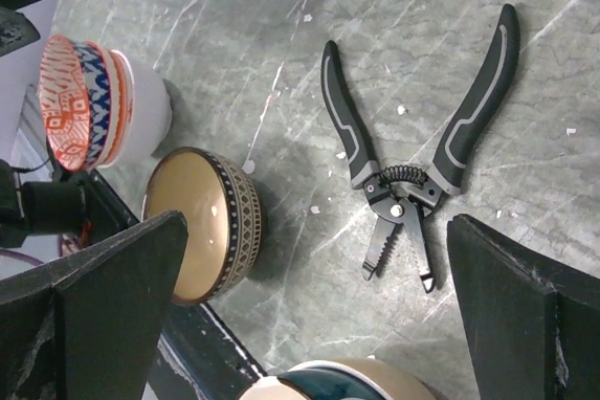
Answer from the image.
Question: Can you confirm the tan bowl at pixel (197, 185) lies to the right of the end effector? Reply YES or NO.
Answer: NO

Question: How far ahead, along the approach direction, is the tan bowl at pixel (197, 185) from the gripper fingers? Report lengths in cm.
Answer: roughly 11.4 centimeters

